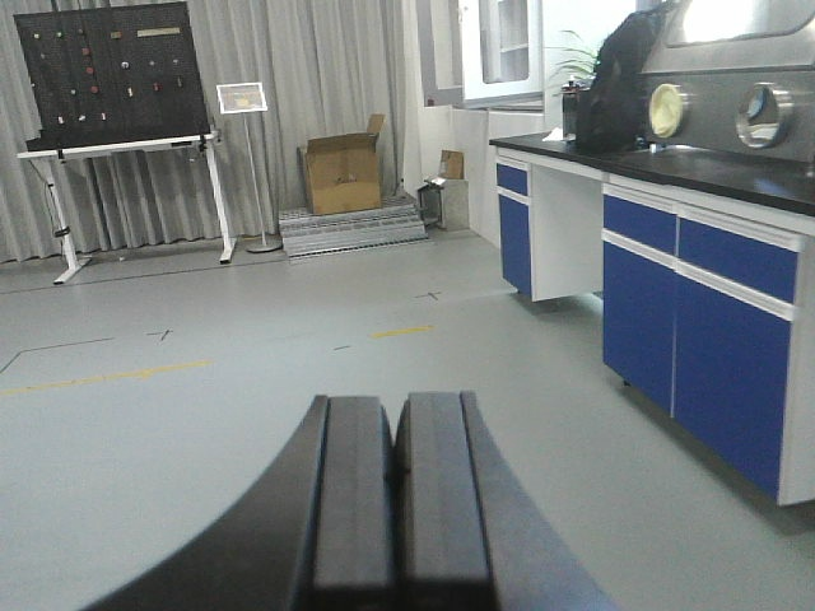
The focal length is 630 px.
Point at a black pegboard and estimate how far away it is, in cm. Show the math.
Pixel: (115, 75)
Endpoints: (32, 82), (197, 65)
Apparent size = √((197 - 32)² + (82 - 65)²) = 166 px
Actual size ≈ 95.7 cm
Depth = focal length · actual size / apparent size = 630 · 95.7 / 166 = 363.2 cm
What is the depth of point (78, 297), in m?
3.727
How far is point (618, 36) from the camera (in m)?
1.927
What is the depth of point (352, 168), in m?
4.331
